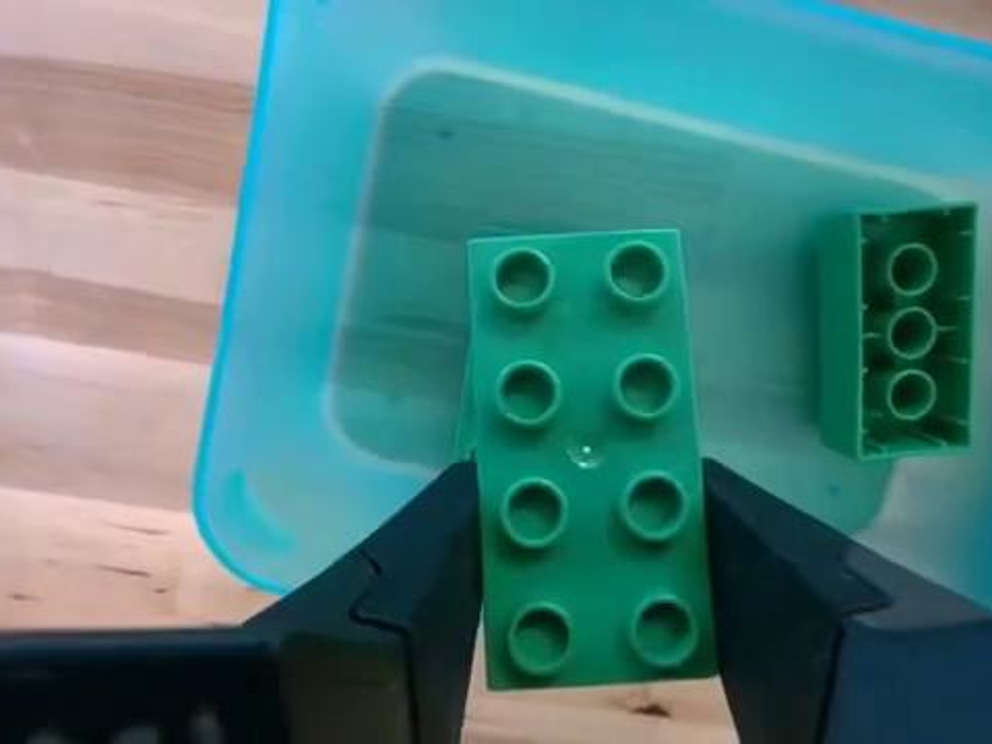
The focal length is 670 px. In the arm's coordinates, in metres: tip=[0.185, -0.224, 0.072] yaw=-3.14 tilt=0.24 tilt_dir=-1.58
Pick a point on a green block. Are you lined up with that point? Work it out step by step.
Green block: at (581, 383)
Going straight down, the gripper lands at: (587, 487)
Gap right in the picture ~ -0.003 m
Gap up in the picture ~ 0.018 m
Picture right, in the arm's axes = (cos(yaw), sin(yaw)) = (cos(-3.14), sin(-3.14)) = (-1.000, -0.002)
Picture up, in the arm's axes = (-sin(yaw), cos(yaw)) = (0.002, -1.000)
Move = gap right * picture right + gap up * picture up = -0.003 * (-1.000, -0.002) + 0.018 * (0.002, -1.000) = (0.003, -0.018) m
Target = tip + move = (0.185, -0.224) + (0.003, -0.018) = (0.188, -0.242) m
Length of the move = sqrt(0.003**2 + (-0.018)**2) = 0.018 m
Lined up (within 0.02 m)? 0.018 < 0.02, so yes
